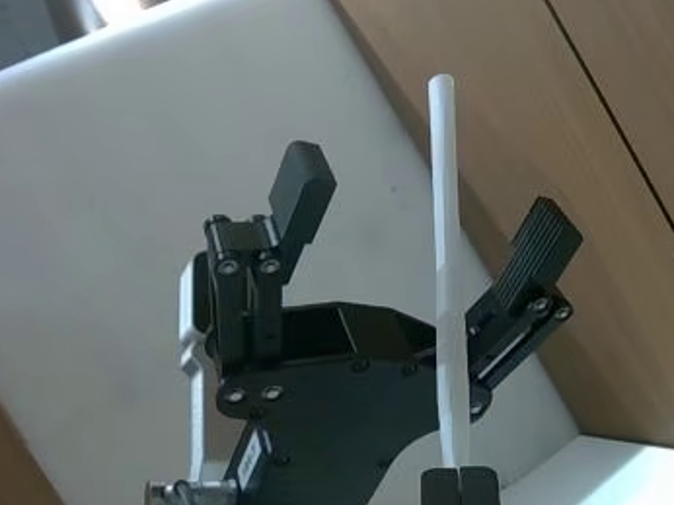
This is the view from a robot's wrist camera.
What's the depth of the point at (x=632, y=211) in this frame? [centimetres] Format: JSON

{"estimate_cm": 62.1}

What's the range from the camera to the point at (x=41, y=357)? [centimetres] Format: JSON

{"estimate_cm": 78.8}

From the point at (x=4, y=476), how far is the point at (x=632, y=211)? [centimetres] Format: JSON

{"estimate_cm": 65.6}

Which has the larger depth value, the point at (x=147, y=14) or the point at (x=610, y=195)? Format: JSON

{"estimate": "point at (x=147, y=14)"}

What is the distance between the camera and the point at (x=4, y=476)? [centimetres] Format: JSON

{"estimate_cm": 78.6}

